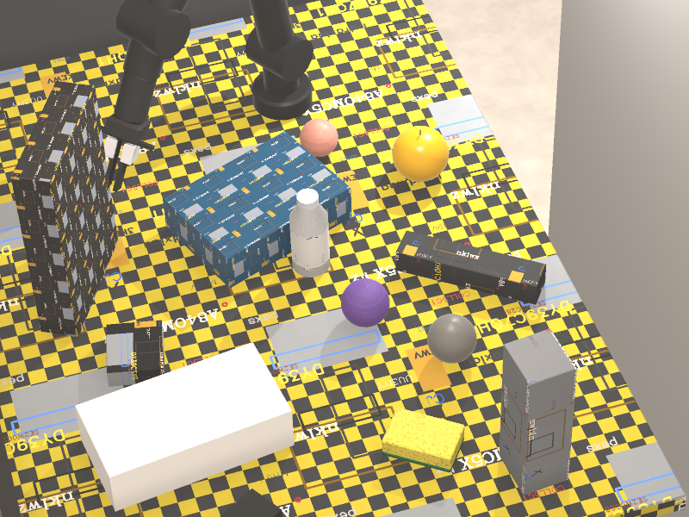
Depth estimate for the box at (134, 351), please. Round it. 2.9 m.
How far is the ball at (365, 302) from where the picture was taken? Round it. 2.9 m.
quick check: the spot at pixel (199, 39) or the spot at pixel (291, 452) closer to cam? The spot at pixel (291, 452).
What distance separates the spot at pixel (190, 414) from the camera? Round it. 2.7 m.
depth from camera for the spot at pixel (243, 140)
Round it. 3.2 m.
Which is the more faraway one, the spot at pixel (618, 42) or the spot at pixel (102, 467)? The spot at pixel (618, 42).
